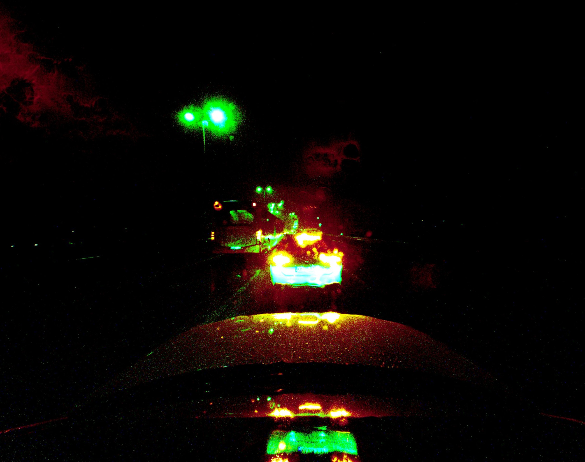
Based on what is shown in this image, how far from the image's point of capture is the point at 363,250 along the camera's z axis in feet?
51.4

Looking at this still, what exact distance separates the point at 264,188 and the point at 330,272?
4251 cm

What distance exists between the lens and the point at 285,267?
4833 mm

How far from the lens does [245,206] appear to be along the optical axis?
1096cm

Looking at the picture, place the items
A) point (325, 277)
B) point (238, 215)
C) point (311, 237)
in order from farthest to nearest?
point (238, 215) → point (311, 237) → point (325, 277)

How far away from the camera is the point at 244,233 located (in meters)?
10.9

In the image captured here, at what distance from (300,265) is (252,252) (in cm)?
654

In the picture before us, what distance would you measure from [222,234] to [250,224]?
4.78 feet

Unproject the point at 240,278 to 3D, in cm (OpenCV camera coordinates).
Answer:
(-280, 241, 1084)

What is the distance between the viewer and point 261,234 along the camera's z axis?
440 inches

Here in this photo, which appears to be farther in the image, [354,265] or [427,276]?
[354,265]

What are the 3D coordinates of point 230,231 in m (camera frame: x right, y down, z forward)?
(-3.30, 0.07, 10.94)

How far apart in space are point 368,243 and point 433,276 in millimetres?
13967

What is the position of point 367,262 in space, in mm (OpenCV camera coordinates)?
(3246, 1489, 10061)

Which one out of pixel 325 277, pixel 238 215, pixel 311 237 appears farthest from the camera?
pixel 238 215

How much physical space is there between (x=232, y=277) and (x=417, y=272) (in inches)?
320

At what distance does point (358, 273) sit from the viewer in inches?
301

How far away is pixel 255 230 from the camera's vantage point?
36.0 ft

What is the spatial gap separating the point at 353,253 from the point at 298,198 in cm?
1000

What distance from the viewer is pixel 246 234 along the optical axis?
431 inches

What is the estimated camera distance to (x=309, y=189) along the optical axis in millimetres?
4867

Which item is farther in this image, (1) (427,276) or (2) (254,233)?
(2) (254,233)

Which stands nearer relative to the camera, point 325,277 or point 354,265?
point 325,277
